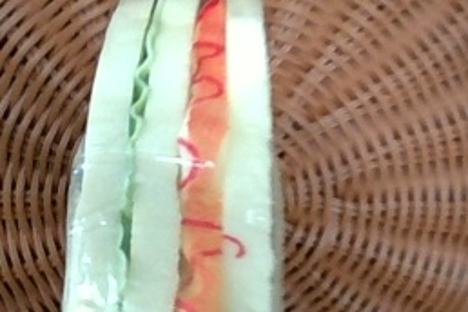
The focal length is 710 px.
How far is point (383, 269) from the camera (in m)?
0.256
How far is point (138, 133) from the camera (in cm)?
16.7
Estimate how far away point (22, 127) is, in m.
0.246
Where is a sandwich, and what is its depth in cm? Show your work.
Location: (171, 251)
Endpoints: (66, 276), (280, 287)
Apparent size = √((280 − 66)² + (287 − 276)²) = 214 px
Physical size ≈ 4.9 cm
Distance from the camera = focal length × physical size / apparent size = 710 × 4.9 / 214 = 16.3 cm
